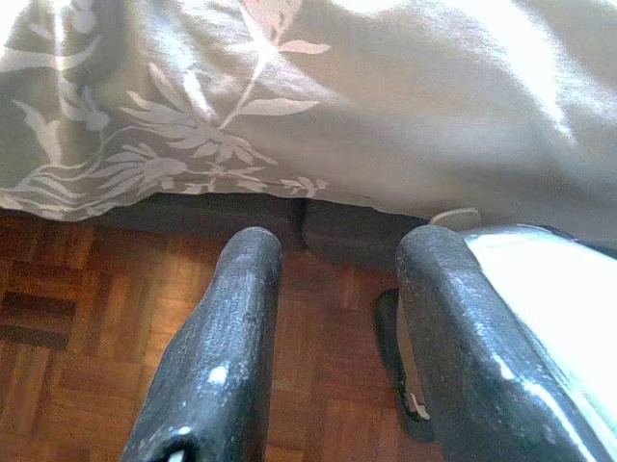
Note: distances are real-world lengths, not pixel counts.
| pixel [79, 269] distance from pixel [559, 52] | 74.9 cm. |
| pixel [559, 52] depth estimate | 16.7 cm. |
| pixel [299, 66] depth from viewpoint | 19.0 cm. |
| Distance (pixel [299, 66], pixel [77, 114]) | 12.7 cm. |
